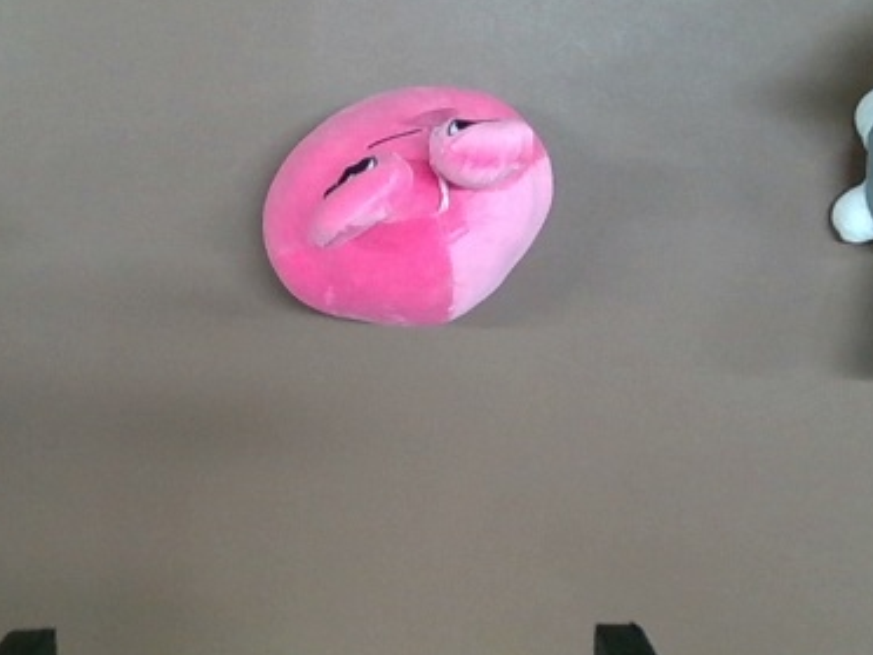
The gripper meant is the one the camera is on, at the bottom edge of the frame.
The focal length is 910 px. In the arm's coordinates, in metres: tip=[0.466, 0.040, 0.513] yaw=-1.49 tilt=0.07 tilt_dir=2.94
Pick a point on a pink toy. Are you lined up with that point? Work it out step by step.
Pink toy: at (407, 210)
Spot straight below the gripper: (376, 287)
Gap right in the image ~ 0.019 m
Gap up in the image ~ 0.051 m
Image right, in the arm's axes = (cos(yaw), sin(yaw)) = (cos(-1.49), sin(-1.49)) = (0.081, -0.997)
Image up, in the arm's axes = (-sin(yaw), cos(yaw)) = (0.997, 0.081)
Move = gap right * image right + gap up * image up = 0.019 * (0.081, -0.997) + 0.051 * (0.997, 0.081) = (0.052, -0.015) m
New position = tip + move = (0.466, 0.040) + (0.052, -0.015) = (0.518, 0.025) m
Length of the move = sqrt(0.052**2 + (-0.015)**2) = 0.054 m
Lined up (within 0.02 m)? 0.054 >= 0.02, so no
